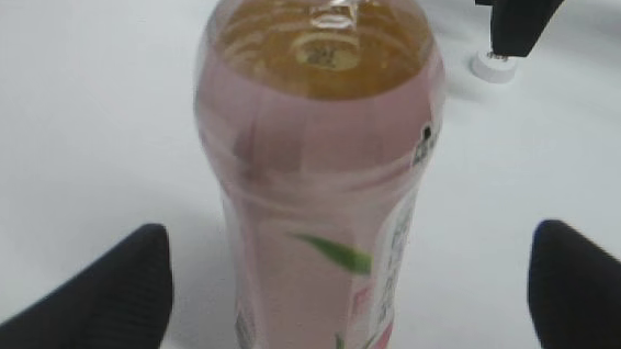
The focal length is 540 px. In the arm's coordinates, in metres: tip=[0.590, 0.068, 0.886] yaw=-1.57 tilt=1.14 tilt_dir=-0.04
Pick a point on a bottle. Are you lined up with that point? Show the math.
Bottle: at (317, 176)
Spot straight below the gripper: below the image
Error right in the image ≈ -0.009 m
Error up in the image ≈ 0.012 m
Image right, in the arm's axes = (cos(yaw), sin(yaw)) = (cos(-1.57), sin(-1.57)) = (0.001, -1.000)
Image up, in the arm's axes = (-sin(yaw), cos(yaw)) = (1.000, 0.001)
Move = error right · image right + error up · image up = -0.009 · (0.001, -1.000) + 0.012 · (1.000, 0.001) = (0.012, 0.009) m
Target = tip + move = (0.590, 0.068) + (0.012, 0.009) = (0.602, 0.077) m
Distance to move = √(0.012² + 0.009²) = 0.015 m
Lined up (within 0.02 m)? 0.015 < 0.02, so yes
